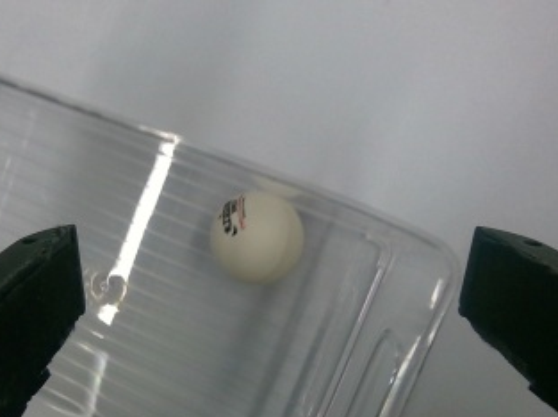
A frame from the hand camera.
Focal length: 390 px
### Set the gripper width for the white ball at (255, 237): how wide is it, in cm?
4.0 centimeters

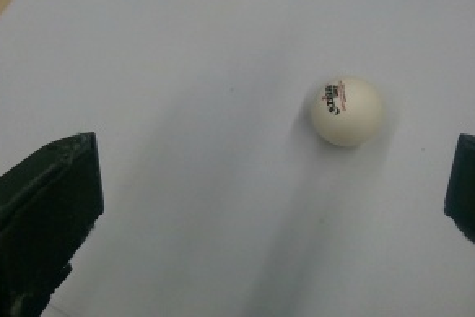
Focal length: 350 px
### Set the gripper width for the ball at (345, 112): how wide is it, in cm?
4.0 centimeters

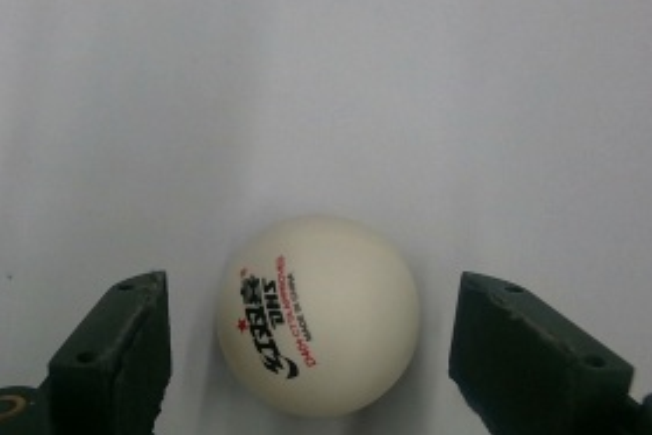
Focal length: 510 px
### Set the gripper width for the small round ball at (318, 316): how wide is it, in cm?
3.6 centimeters

